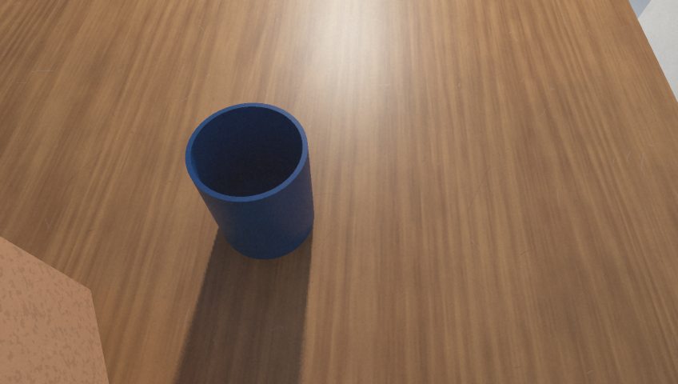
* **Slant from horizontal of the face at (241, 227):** 90°
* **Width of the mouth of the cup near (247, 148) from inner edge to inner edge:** 2.6 inches
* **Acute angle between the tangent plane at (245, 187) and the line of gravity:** 89°
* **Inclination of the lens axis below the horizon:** 60°
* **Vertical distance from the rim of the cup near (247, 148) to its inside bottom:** 3.1 inches
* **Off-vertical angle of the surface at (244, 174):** 0°
